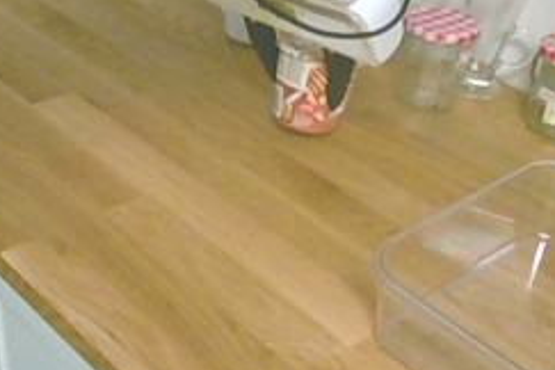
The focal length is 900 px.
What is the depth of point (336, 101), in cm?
84.4
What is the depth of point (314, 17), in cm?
75.3
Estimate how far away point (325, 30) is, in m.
0.76
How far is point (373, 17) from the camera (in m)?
0.71
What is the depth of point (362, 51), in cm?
74.8
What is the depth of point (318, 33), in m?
0.77
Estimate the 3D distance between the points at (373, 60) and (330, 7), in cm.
5.6
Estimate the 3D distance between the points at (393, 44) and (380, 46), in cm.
2.1
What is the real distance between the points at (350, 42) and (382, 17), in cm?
4.2
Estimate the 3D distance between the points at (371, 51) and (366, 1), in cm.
5.0
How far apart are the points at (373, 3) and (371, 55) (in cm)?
5.2
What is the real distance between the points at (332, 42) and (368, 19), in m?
0.06
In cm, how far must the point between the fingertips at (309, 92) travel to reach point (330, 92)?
4.6
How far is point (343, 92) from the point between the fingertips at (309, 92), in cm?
4.7
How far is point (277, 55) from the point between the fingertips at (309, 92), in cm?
4.9
